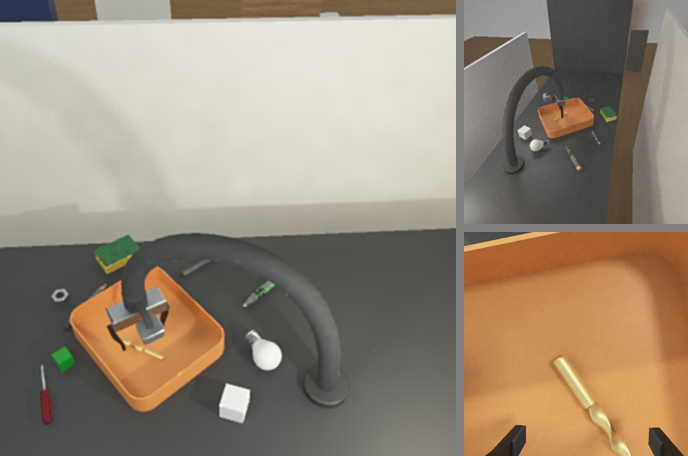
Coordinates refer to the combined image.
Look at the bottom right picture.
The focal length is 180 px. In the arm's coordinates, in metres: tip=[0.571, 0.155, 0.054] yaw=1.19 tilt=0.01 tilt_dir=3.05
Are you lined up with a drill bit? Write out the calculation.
Drill bit: pixel (589, 403)
Going straight down, the gripper lands at: (587, 411)
Gap right in the picture ~ 0.001 m
Gap up in the picture ~ 0.012 m
Picture right, in the arm's axes = (cos(yaw), sin(yaw)) = (cos(1.19), sin(1.19)) = (0.372, 0.928)
Picture up, in the arm's axes = (-sin(yaw), cos(yaw)) = (-0.928, 0.372)
Move = gap right * picture right + gap up * picture up = 0.001 * (0.372, 0.928) + 0.012 * (-0.928, 0.372) = (-0.011, 0.005) m
New position = tip + move = (0.571, 0.155) + (-0.011, 0.005) = (0.560, 0.160) m
Distance to move = sqrt((-0.011)**2 + 0.005**2) = 0.012 m
Lined up (within 0.02 m)? 0.012 < 0.02, so yes
